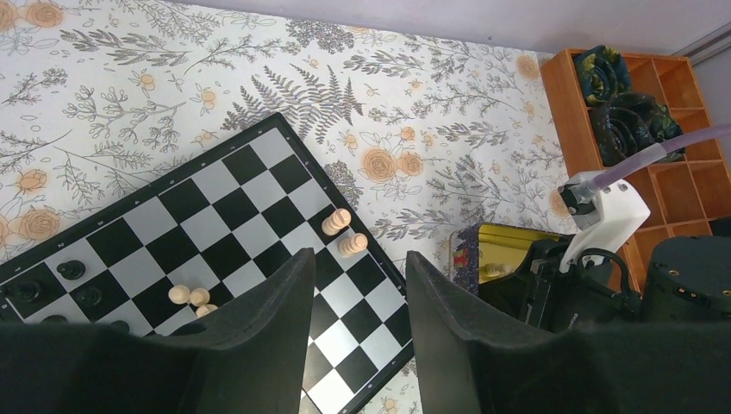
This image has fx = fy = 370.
For this image, is the camera closer to the surface at x=445, y=285 or not, when compared with the surface at x=357, y=90?

yep

How far from the surface at x=445, y=285 is the surface at x=405, y=372? Answer in a sentence.

The straight-line distance between the surface at x=405, y=372 and the surface at x=445, y=285 is 12.2 inches.

Out of the surface at x=405, y=372 and the surface at x=55, y=266, which is closer in? Answer in a sentence.

Between the surface at x=405, y=372 and the surface at x=55, y=266, the one that comes first in depth is the surface at x=55, y=266.

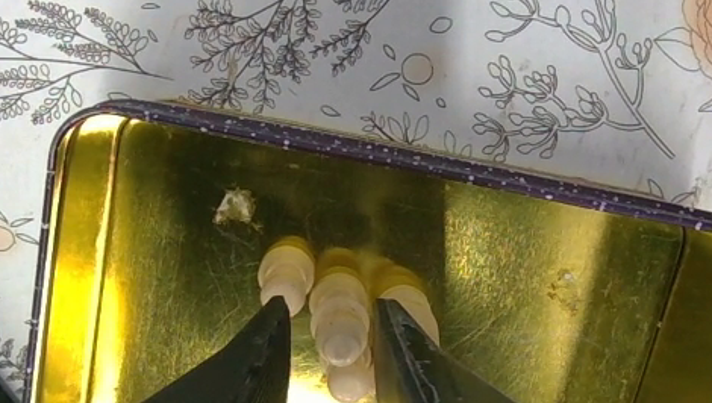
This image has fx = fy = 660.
For this image, is the camera closer to the surface at x=576, y=323 or not, when compared with the surface at x=271, y=317?

nope

How far from the surface at x=359, y=5 is the surface at x=15, y=306? Answer in a sentence.

The straight-line distance between the surface at x=15, y=306 and the surface at x=359, y=5 is 5.4 inches.

